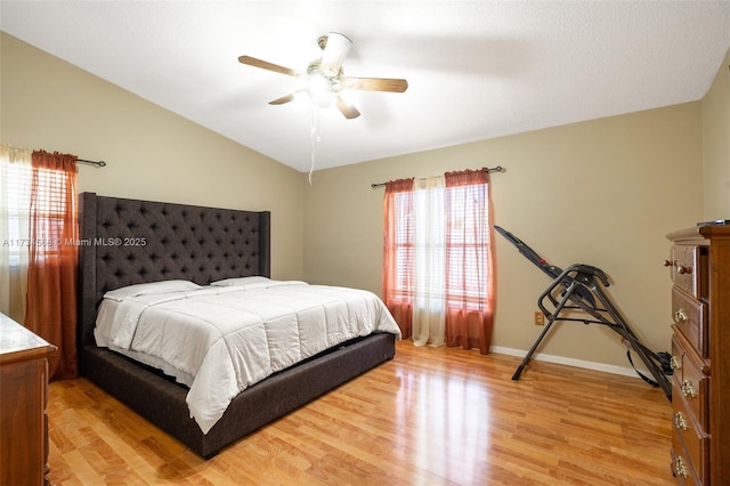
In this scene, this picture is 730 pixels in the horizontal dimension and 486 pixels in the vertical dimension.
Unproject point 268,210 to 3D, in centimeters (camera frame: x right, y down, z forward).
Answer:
(-122, -41, 400)

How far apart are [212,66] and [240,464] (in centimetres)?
258

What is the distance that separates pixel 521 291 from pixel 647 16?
6.79 ft

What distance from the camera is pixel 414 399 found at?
2156 millimetres

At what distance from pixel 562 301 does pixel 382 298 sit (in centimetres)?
186

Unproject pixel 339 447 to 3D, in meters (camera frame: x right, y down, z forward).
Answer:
(-0.13, 1.06, 1.64)

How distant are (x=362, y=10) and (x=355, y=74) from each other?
0.57 metres

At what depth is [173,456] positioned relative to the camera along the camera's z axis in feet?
5.08

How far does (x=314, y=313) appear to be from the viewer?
2191 millimetres

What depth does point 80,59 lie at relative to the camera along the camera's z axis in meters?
2.43

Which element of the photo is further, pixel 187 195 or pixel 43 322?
pixel 187 195

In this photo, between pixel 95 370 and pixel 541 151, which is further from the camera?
pixel 541 151

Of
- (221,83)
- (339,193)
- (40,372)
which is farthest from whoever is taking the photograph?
(339,193)

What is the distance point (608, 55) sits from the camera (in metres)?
1.88

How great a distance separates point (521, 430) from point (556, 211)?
1.84 m

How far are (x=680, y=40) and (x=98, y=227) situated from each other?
4075 millimetres

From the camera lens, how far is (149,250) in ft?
9.39

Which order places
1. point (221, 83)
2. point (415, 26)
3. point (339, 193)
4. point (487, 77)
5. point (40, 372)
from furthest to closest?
1. point (339, 193)
2. point (221, 83)
3. point (487, 77)
4. point (415, 26)
5. point (40, 372)

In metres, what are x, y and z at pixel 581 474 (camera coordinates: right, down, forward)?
(0.99, 1.06, 1.44)

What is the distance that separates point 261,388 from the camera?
1.76m

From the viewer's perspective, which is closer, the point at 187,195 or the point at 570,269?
the point at 570,269

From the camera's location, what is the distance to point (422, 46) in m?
1.93

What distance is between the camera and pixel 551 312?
2.78 meters
